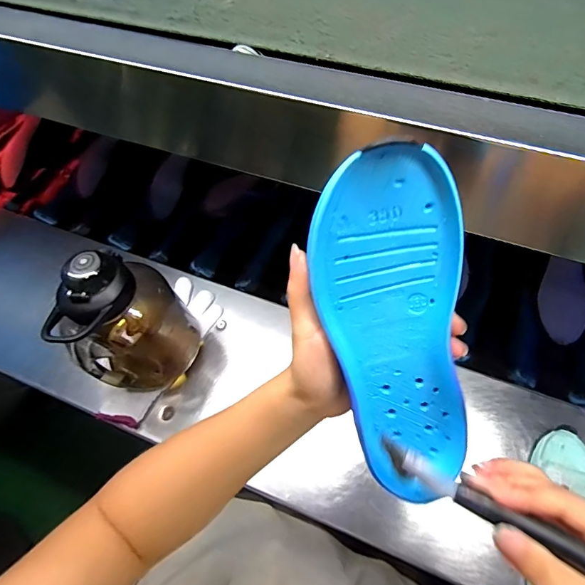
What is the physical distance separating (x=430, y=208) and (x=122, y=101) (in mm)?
888

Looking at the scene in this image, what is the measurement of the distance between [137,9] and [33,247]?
55.5 centimetres

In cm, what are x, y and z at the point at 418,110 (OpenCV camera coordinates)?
(8.5, -12.2, 24.9)

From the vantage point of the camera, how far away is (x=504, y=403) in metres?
0.538

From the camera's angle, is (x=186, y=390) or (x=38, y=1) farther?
(x=186, y=390)

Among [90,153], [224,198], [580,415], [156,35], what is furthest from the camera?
[90,153]

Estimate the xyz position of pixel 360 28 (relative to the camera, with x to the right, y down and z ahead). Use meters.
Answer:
(0.058, -0.225, 0.312)

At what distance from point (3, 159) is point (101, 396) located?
609mm

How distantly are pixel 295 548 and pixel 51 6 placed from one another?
1.902 feet

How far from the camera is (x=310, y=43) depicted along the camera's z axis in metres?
0.310

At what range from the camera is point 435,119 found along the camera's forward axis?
0.243 m

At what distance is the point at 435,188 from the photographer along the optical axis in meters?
0.216

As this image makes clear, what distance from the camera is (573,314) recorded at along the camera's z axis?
588 millimetres

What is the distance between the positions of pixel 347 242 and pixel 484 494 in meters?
0.169

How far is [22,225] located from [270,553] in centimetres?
72.3

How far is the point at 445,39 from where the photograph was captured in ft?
0.948

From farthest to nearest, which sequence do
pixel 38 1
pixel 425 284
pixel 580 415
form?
pixel 580 415
pixel 38 1
pixel 425 284

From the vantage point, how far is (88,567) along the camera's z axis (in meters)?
0.299

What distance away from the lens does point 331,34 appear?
31.3cm

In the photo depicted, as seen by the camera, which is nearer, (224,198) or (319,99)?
(319,99)

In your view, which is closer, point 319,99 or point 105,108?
point 319,99

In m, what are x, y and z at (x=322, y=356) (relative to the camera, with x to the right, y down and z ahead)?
(0.022, 0.038, 0.270)

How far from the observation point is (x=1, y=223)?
83.3cm
